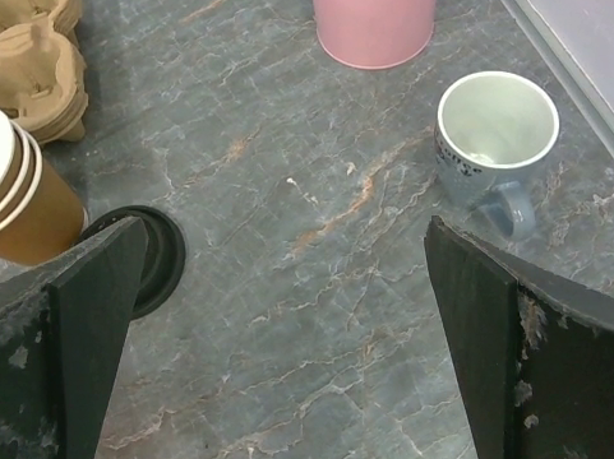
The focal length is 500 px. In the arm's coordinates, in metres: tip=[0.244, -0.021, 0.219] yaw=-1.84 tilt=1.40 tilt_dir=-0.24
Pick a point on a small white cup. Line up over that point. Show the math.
Small white cup: pixel (499, 121)
Going straight down, the gripper lands at: (339, 352)
Gap right in the image ≈ 0.118 m
Gap up in the image ≈ 0.132 m
Image right, in the arm's axes = (cos(yaw), sin(yaw)) = (cos(-1.84), sin(-1.84)) = (-0.266, -0.964)
Image up, in the arm's axes = (-sin(yaw), cos(yaw)) = (0.964, -0.266)
Move = gap right * image right + gap up * image up = 0.118 * (-0.266, -0.964) + 0.132 * (0.964, -0.266) = (0.096, -0.149) m
New position = tip + move = (0.244, -0.021) + (0.096, -0.149) = (0.340, -0.170) m
Distance to move = sqrt(0.096^2 + (-0.149)^2) = 0.177 m
Lined up already (within 0.02 m)? 0.177 >= 0.02, so no
